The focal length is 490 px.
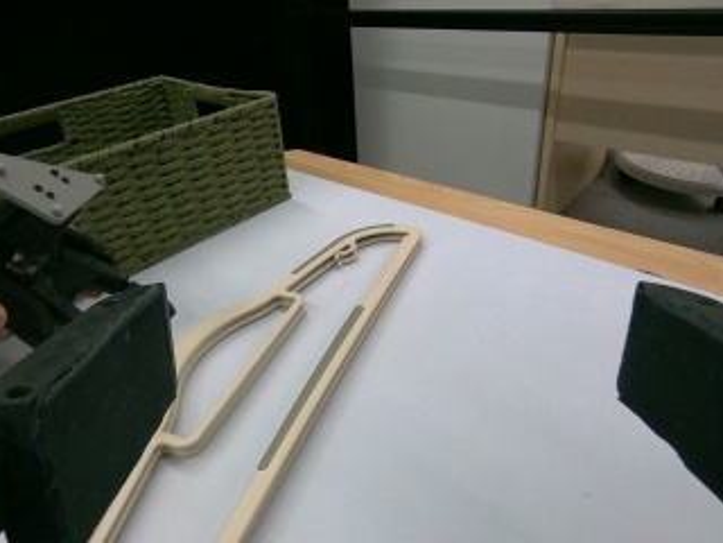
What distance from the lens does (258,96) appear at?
20.77 inches

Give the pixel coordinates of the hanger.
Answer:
(333, 354)

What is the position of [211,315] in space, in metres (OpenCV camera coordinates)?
(-0.122, 0.036, 0.395)

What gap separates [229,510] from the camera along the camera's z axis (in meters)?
0.258

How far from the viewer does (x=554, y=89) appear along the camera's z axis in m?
1.387

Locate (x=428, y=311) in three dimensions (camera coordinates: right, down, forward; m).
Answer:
(0.052, 0.031, 0.383)

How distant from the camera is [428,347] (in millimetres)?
349

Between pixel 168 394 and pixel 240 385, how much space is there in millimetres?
245

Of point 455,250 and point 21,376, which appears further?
point 455,250

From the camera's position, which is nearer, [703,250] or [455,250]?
[455,250]

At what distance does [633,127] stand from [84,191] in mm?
1394

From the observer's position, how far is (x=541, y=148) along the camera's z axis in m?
1.470

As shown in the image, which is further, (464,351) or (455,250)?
(455,250)

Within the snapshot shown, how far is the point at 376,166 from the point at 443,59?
43.8 centimetres

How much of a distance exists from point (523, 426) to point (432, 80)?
4.639ft

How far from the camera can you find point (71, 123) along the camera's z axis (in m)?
0.600

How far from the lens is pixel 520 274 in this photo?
413mm

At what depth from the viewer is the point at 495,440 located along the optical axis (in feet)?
0.924
